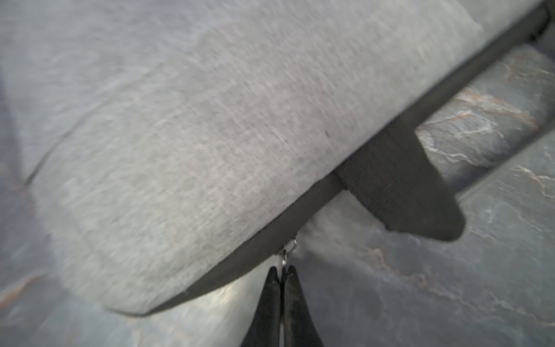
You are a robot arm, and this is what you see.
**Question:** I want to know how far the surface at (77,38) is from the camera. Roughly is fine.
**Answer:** 3 in.

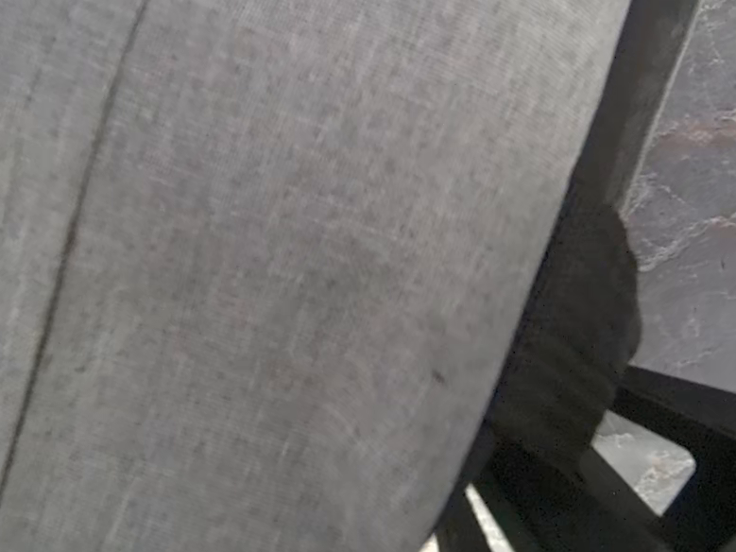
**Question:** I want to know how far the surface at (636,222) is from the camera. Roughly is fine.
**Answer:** 8 in.

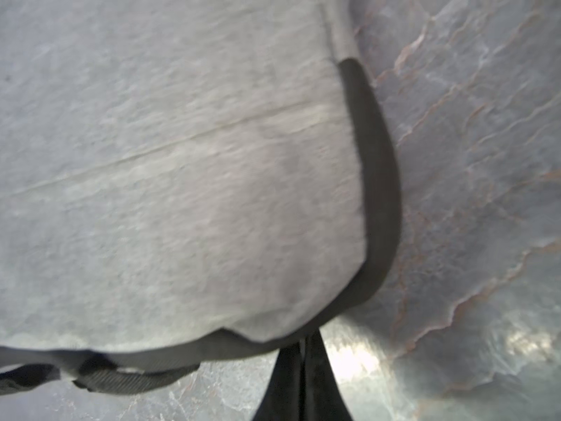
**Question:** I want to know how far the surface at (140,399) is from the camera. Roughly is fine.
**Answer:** 8 in.

